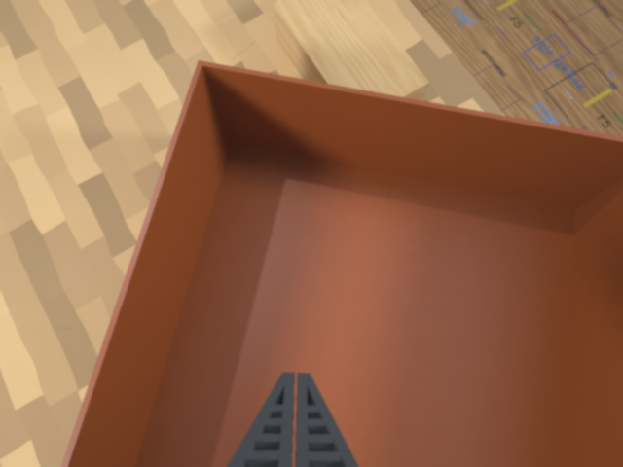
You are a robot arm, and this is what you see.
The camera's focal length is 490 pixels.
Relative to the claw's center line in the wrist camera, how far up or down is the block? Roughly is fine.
Just 124 mm up.
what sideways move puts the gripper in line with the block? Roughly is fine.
Should be 30 mm right.
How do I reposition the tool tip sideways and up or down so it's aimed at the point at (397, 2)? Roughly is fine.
Shift it 74 mm right and 164 mm up.
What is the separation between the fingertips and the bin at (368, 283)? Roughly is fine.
Looks like 158 mm.
